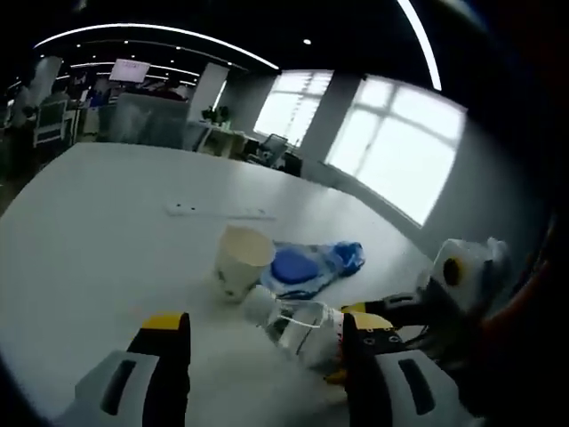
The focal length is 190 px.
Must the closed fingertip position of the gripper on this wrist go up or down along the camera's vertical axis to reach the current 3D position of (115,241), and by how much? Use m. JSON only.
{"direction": "up", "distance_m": 0.026}

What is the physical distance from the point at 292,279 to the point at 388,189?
2.22 metres

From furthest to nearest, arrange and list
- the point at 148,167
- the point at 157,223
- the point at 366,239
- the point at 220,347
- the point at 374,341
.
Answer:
the point at 366,239, the point at 148,167, the point at 157,223, the point at 220,347, the point at 374,341

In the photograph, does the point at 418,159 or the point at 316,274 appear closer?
the point at 316,274

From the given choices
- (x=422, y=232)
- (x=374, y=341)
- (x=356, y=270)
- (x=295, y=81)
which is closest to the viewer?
(x=374, y=341)

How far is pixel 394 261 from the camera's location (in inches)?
20.56

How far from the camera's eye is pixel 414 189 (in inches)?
67.14

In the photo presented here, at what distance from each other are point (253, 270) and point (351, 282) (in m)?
0.24

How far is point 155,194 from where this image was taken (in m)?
0.36

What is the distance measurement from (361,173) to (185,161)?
227.4 centimetres

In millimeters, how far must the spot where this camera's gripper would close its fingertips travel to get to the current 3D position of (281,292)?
146

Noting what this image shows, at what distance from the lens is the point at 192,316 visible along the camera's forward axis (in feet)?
0.61

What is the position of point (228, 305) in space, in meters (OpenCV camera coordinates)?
(-0.062, 0.102, 0.220)

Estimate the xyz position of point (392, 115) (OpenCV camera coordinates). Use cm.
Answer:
(152.2, -144.9, 180.3)

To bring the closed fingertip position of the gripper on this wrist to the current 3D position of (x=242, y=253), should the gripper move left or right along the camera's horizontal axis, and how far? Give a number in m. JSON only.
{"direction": "left", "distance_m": 0.036}

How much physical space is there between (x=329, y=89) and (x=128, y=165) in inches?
128.25

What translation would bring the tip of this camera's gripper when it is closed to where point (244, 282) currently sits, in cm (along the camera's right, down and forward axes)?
(-3.7, 1.9, 9.8)

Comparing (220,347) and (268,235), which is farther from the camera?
(268,235)

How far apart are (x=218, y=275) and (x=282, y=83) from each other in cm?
456.1

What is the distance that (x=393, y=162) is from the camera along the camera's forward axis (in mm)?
1897

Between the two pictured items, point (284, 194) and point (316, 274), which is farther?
point (284, 194)

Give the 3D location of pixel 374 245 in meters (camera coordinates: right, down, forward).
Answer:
(0.330, 0.068, 0.570)

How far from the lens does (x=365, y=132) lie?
7.087ft

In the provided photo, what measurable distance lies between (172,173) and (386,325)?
58.4cm

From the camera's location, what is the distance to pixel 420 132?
1.54 m

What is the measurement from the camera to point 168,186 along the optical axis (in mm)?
410

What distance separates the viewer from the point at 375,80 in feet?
6.13
